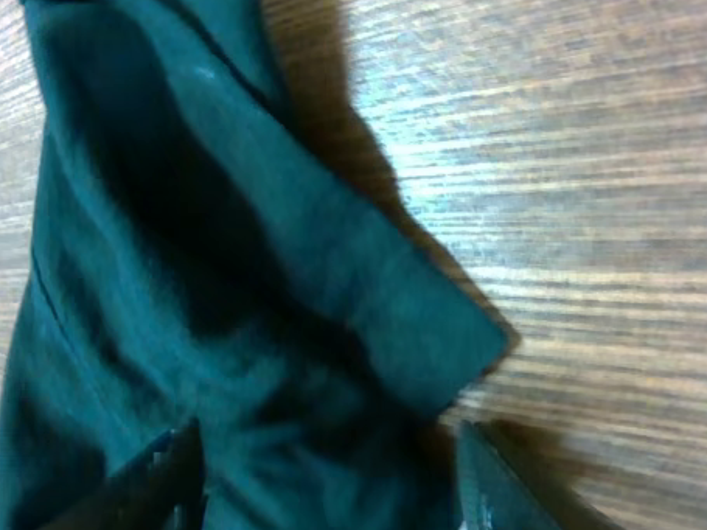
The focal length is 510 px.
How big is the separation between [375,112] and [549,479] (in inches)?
2.87

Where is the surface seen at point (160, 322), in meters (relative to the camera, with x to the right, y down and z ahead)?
(-0.037, 0.011, 0.095)

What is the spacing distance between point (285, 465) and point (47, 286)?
0.07m

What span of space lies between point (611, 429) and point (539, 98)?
0.190ft

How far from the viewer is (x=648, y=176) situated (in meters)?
0.08

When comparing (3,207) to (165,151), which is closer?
(165,151)

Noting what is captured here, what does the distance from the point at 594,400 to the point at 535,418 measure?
1.1cm

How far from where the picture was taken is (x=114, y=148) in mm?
102

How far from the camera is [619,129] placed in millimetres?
81

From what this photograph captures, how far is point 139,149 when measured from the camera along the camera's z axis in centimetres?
10.4

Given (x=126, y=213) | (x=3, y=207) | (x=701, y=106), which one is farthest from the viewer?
(x=3, y=207)

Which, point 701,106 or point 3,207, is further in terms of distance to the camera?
point 3,207

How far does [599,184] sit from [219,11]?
7.7 cm

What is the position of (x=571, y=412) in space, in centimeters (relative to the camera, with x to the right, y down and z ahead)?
(3.8, 2.6, 9.0)

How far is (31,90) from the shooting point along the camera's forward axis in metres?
0.17

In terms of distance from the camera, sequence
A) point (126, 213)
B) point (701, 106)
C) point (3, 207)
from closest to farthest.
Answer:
point (701, 106) → point (126, 213) → point (3, 207)

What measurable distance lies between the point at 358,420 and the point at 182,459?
0.109 ft

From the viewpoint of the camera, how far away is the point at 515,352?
94 mm

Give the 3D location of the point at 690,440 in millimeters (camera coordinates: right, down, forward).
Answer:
(53, 28, 80)

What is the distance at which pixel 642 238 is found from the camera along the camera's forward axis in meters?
0.08

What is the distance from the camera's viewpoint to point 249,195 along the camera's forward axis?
0.334 ft

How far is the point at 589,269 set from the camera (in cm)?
8.5
